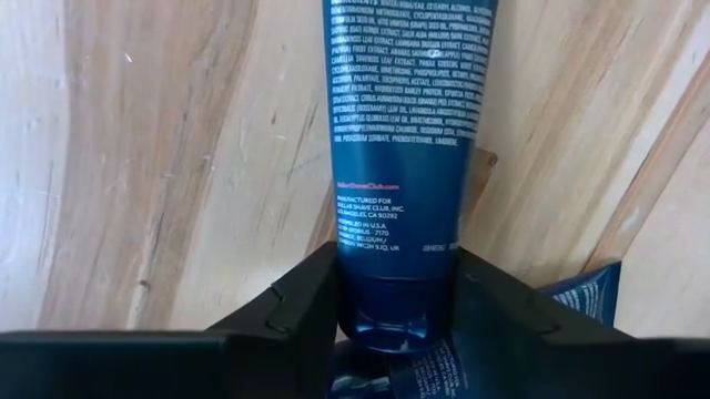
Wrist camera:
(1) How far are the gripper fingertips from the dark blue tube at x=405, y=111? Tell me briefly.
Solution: The dark blue tube at x=405, y=111 is located 5.0 centimetres from the end effector's fingertips.
